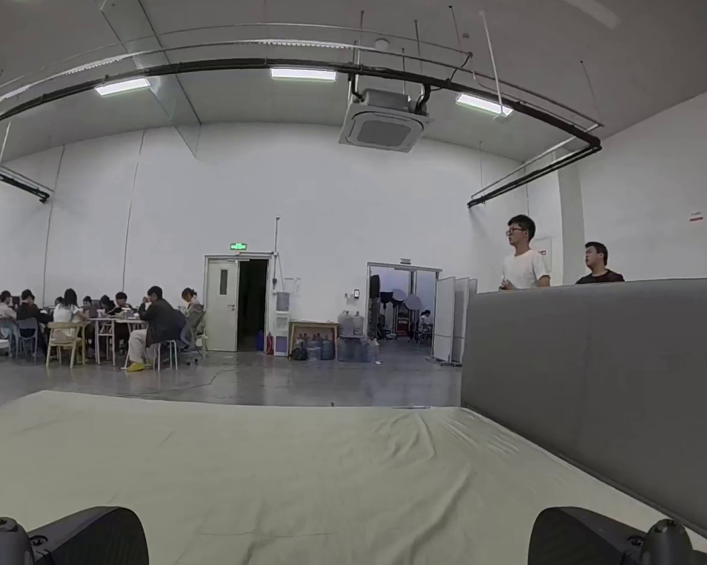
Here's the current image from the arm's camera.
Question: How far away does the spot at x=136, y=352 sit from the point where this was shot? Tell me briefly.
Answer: Roughly 414 centimetres from the viewpoint.

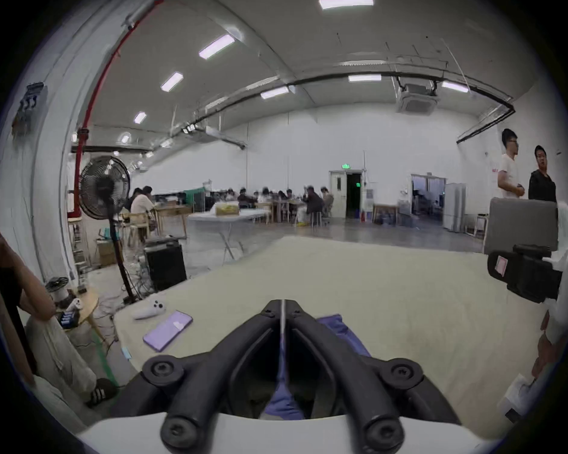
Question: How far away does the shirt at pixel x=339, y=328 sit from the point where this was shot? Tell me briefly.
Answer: Roughly 39 centimetres from the viewpoint.

